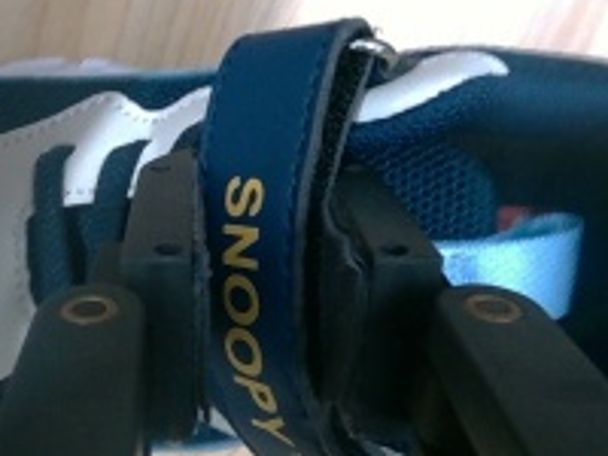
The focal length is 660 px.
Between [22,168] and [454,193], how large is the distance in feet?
0.252

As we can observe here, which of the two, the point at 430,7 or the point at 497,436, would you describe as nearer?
the point at 497,436

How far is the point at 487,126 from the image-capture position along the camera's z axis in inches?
4.16

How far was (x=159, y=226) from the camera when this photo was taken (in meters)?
0.085

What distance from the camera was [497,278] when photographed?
0.372 feet

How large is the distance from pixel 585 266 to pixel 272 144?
65 millimetres

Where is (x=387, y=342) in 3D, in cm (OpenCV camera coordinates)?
(1.0, 1.4, 8.6)

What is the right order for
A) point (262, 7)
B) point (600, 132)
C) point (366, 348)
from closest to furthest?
point (366, 348) < point (600, 132) < point (262, 7)

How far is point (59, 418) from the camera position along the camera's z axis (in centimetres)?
5.8

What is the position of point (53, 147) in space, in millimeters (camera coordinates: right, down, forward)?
(-46, -15, 117)

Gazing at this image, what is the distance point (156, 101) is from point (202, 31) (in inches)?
2.46

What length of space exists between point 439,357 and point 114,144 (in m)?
0.069

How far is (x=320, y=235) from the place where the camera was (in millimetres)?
92

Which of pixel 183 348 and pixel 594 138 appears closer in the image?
pixel 183 348

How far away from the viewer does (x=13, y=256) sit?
0.121 meters

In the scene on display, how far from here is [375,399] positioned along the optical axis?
8.9cm

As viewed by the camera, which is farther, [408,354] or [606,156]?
[606,156]

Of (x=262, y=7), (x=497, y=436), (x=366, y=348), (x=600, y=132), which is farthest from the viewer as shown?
(x=262, y=7)

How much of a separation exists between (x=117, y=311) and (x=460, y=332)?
3.8 cm

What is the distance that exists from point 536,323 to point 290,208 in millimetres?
32

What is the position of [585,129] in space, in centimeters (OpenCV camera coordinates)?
(4.2, -1.5, 10.6)

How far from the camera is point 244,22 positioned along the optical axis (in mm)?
175

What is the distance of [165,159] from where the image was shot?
0.103 metres
